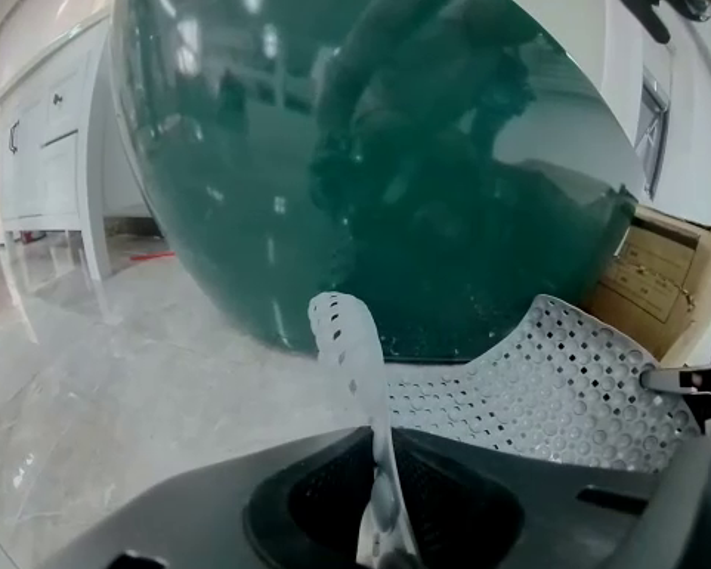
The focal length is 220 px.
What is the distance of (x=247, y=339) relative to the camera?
40.6 cm

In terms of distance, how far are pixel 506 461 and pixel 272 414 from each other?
30.0 cm

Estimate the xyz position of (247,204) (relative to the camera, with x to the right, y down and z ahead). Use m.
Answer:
(-0.120, -0.091, 0.238)

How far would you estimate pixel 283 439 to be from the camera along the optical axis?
0.783 ft

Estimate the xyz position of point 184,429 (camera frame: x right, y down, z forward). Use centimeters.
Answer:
(-24.2, 18.8, 22.7)

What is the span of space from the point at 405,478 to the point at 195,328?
1.659 ft

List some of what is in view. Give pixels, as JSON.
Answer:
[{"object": "white cabinet", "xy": [53, 135]}]

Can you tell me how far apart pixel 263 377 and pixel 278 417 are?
0.078 metres

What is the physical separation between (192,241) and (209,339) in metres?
0.219

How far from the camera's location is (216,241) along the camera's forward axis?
27.0cm

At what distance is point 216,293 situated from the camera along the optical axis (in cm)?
32.9

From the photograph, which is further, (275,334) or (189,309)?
(189,309)

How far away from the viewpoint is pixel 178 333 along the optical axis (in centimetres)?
40.2

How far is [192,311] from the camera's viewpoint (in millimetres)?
480

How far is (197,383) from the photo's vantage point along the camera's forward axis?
29.9 centimetres

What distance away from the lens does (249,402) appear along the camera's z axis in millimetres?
281
